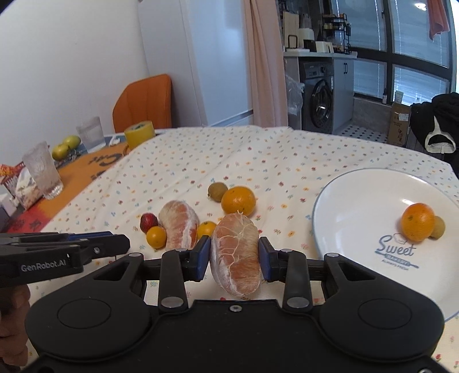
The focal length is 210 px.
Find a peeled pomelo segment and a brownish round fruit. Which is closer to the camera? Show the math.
Peeled pomelo segment: pixel (236, 254), depth ≈ 12.0 cm
Brownish round fruit: pixel (217, 191), depth ≈ 28.0 cm
Compare the depths: 12.0 < 28.0
Closer: peeled pomelo segment
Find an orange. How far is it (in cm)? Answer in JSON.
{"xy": [417, 225], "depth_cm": 16.0}
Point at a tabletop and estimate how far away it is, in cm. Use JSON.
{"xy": [258, 161], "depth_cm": 36.7}
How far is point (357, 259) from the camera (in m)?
0.179
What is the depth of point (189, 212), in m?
0.248
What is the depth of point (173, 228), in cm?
23.6
